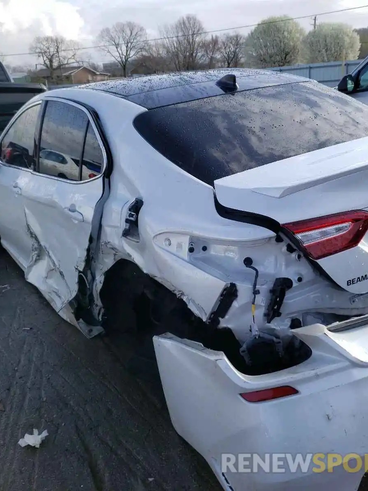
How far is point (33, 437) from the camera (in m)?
2.725
